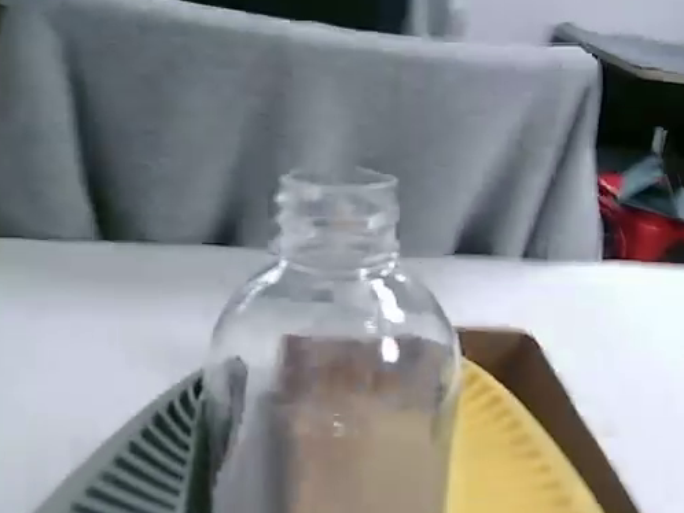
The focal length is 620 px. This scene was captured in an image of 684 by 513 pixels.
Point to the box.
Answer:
[552,406]

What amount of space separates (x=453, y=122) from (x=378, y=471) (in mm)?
439

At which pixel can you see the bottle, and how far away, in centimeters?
(333, 365), 9.2 centimeters

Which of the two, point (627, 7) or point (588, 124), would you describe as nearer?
point (588, 124)

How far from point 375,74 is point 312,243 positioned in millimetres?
400

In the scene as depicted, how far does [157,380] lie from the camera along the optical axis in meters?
0.386

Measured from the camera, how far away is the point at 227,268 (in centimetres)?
50.6

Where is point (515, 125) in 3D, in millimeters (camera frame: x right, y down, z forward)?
(142, -108, 515)

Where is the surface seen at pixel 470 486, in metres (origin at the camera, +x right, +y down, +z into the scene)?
(0.018, 0.032, 0.088)

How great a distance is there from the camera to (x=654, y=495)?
0.356 meters

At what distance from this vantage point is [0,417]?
1.145ft

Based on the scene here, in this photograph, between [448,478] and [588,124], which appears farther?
[588,124]

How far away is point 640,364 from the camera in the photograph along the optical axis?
0.459m

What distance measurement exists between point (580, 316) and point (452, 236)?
0.126 meters

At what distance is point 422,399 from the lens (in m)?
0.096

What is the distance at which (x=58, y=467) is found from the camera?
0.325 metres

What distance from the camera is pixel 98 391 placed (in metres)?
0.374

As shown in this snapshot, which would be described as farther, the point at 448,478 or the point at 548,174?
the point at 548,174

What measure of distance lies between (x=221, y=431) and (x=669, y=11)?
256.6cm
